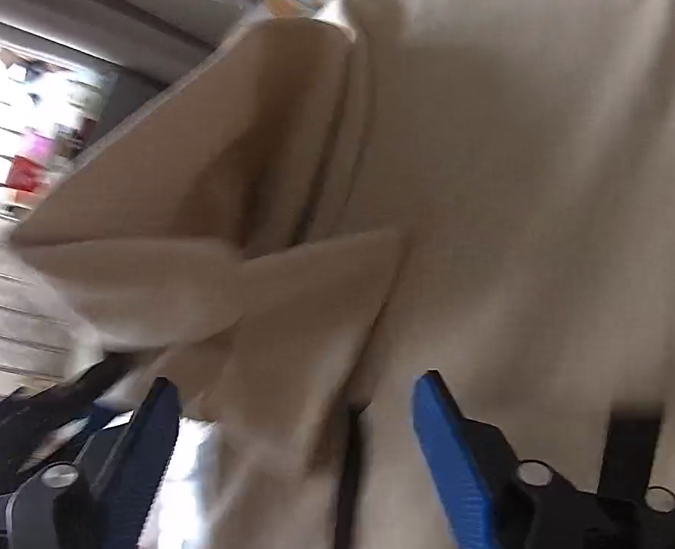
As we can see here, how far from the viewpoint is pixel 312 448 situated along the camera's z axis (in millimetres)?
192

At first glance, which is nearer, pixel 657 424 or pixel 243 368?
pixel 657 424

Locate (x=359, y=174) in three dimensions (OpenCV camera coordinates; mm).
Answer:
(12, -50, 233)

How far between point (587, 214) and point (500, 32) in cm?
10.1

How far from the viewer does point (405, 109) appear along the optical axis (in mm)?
221

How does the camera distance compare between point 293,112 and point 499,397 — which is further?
point 293,112

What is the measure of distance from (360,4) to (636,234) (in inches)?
8.90

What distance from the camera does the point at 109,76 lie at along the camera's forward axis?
4.044 feet

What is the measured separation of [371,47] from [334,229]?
0.373 feet

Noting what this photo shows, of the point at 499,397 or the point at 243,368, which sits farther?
the point at 243,368

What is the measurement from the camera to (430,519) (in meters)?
0.154

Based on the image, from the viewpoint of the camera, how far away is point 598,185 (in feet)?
0.494

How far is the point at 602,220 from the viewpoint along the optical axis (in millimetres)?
147

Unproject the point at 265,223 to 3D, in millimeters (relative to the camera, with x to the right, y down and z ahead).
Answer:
(-39, -27, 250)

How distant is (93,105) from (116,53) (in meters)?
0.181

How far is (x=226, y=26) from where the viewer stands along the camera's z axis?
1517 millimetres

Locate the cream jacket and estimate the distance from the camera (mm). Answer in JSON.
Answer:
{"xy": [562, 148], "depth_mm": 162}

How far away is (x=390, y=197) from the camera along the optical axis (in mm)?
215
